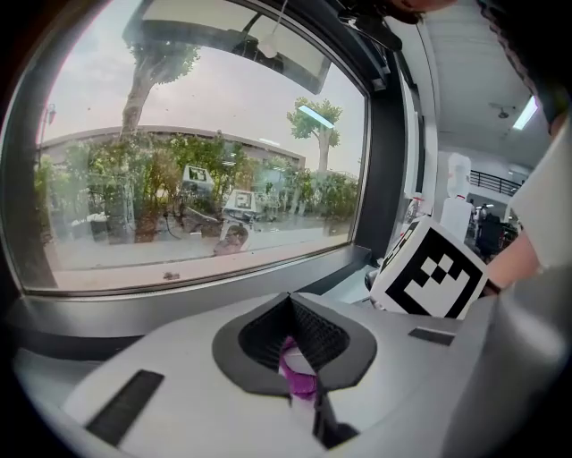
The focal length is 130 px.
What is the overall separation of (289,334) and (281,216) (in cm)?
20.5

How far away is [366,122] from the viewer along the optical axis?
351 mm

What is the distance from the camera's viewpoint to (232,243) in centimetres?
22.1

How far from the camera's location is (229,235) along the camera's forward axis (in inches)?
8.49

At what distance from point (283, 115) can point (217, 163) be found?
6.10 inches

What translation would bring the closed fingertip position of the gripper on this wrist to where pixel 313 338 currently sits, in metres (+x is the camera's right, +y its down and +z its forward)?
(0.009, 0.019, -0.037)

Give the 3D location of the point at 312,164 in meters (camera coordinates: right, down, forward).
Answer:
(0.057, -0.144, 0.282)

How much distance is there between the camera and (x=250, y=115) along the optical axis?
0.593ft

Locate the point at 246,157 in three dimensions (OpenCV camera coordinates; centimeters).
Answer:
(-6.6, -11.5, 20.1)

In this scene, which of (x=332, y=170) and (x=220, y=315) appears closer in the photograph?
(x=220, y=315)

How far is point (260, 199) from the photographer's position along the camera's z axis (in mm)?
235

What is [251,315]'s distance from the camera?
0.231 ft

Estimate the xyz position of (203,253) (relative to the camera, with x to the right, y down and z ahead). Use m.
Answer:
(-0.133, 0.040, 0.194)

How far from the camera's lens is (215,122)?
157 mm

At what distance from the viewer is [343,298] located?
25.4cm

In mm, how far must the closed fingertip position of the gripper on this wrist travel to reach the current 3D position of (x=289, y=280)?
118

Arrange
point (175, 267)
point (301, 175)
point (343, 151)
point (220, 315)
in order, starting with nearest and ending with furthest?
1. point (220, 315)
2. point (175, 267)
3. point (301, 175)
4. point (343, 151)

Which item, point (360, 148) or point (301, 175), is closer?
point (301, 175)

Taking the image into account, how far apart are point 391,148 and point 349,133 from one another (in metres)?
0.141

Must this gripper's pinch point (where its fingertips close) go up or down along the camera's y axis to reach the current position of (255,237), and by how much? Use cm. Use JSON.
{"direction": "up", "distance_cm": 3.7}

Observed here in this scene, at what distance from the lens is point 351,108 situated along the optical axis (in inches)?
12.16

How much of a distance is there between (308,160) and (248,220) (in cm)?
18.2

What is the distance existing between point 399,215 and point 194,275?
561mm

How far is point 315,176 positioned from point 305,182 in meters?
0.033

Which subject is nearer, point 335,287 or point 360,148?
point 335,287

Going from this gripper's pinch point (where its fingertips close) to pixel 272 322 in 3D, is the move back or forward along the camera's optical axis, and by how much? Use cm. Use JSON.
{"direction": "back", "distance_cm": 3.2}

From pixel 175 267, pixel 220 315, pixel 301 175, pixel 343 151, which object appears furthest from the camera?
pixel 343 151
